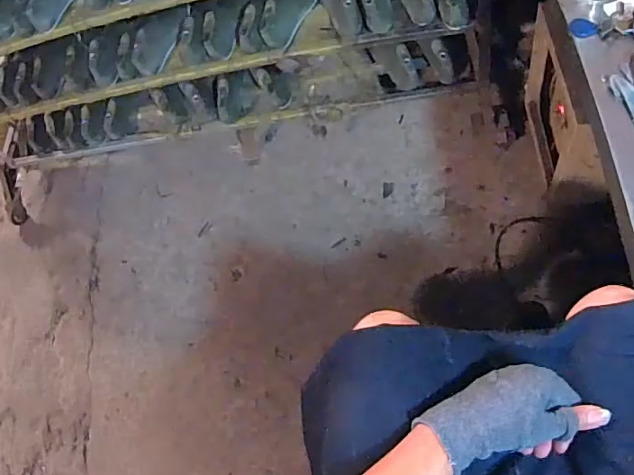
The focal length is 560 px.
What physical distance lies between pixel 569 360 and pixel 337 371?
0.228 m

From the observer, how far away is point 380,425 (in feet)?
1.578

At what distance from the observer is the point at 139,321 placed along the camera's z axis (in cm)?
139.1

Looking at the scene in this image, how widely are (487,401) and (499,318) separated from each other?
0.753 m

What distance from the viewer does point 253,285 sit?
1358 mm

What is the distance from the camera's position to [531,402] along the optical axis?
43.7 cm

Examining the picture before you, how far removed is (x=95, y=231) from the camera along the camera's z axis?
150.2cm

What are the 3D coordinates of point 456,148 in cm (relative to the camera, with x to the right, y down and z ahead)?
(34.7, -22.1, 134.4)

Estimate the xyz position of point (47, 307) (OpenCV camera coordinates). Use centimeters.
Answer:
(-78.0, 22.4, 146.6)

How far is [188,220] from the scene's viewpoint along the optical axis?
1.467m

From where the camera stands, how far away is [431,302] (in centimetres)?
122.7

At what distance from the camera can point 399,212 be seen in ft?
4.348

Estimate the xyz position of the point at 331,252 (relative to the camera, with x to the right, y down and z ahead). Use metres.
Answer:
(0.033, 0.036, 1.331)

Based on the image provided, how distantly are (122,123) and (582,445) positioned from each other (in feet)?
4.765

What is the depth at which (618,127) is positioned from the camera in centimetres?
57.5
